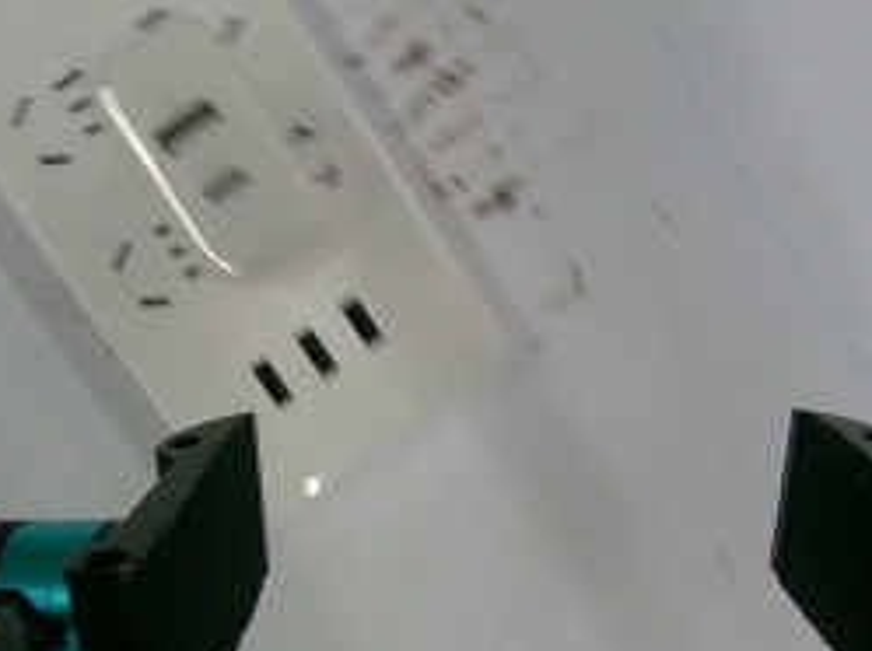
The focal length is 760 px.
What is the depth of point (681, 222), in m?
0.219
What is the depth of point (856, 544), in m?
0.088
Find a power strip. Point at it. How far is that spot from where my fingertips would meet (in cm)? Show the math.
Where the fingertips would meet: at (499, 474), depth ≈ 11.2 cm
Power strip: at (166, 134), depth ≈ 18.4 cm
Ahead = object depth - fingertip depth = 18.4 - 11.2 = 7.2 cm
Right of the fingertips ≈ -7.5 cm
Down from the fingertips ≈ -7.7 cm
Total distance = sqrt(ahead^2 + right^2 + down^2) = sqrt(7.2^2 + (-7.5)^2 + (-7.7)^2) = 12.9 cm
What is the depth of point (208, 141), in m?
0.185
